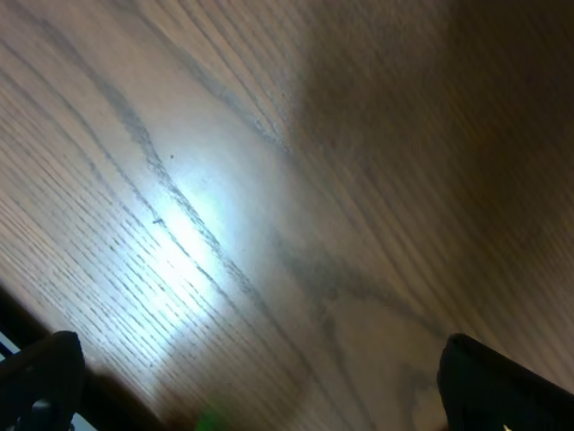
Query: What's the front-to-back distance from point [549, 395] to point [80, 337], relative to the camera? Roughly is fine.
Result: Roughly 0.18 m
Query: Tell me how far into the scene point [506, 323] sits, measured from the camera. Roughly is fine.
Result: Roughly 0.24 m
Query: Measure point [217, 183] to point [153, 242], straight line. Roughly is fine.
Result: Roughly 0.05 m
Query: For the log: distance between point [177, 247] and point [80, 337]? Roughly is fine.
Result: Roughly 0.10 m
